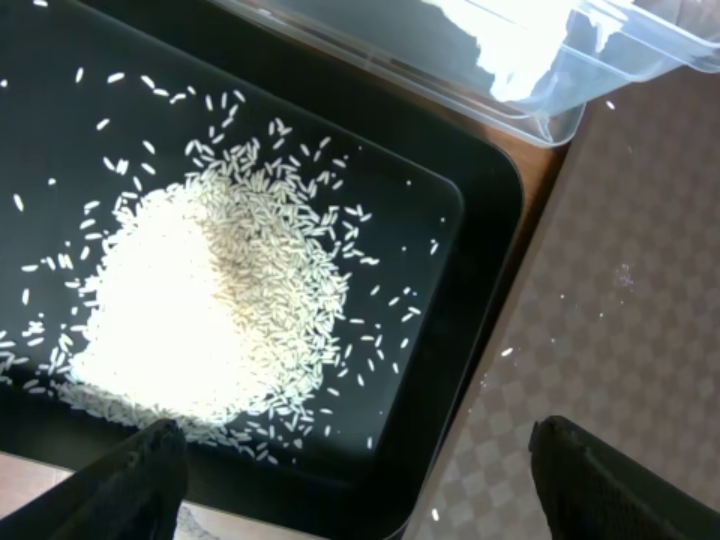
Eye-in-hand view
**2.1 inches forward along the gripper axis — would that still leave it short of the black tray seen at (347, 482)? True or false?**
true

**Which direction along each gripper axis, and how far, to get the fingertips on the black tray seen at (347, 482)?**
left by 0.1 inches, then down by 5.1 inches, then forward by 4.0 inches

